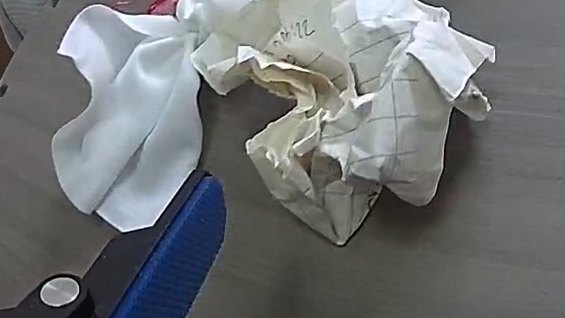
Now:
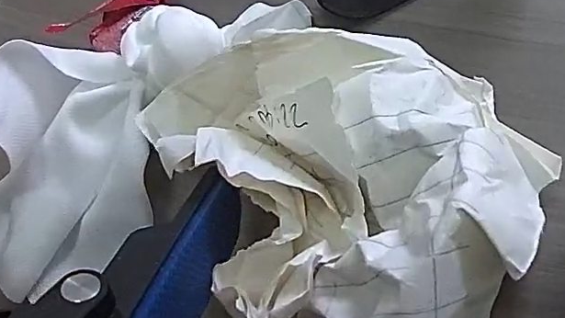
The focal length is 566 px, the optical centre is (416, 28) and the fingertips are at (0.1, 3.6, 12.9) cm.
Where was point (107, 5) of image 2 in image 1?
out of view
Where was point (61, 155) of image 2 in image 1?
[129, 92]
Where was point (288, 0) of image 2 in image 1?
out of view
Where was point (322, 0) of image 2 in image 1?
out of view
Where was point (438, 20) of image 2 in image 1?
out of view
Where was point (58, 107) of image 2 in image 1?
[127, 57]
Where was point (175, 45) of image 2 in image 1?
out of view
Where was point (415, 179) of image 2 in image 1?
[387, 56]
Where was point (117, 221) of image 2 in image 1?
[174, 138]
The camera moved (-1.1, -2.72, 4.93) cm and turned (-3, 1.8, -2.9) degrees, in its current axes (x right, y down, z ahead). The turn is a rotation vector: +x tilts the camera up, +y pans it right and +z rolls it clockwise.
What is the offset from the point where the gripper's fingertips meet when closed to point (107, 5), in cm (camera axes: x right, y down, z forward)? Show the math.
Same point in image 1: out of view, so can't triangulate
Depth ~ 16.5 cm
Right of the camera ~ -10.1 cm
Down from the camera ~ -0.8 cm
Offset = (right, down, depth) - fingertips = (-10.1, -0.8, 16.5) - (0.1, 3.6, 12.9) = (-10.2, -4.4, 3.6) cm
Between the fingers? no
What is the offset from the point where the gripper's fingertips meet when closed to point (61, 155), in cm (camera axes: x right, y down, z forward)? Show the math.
Same point in image 1: (129, 92)
Lens distortion: too large to triangulate
Depth ~ 12.9 cm
Right of the camera ~ -9.7 cm
Down from the camera ~ 3.5 cm
Offset = (right, down, depth) - fingertips = (-9.7, 3.5, 12.9) - (0.1, 3.6, 12.9) = (-9.8, -0.1, 0.0) cm
Between the fingers? no
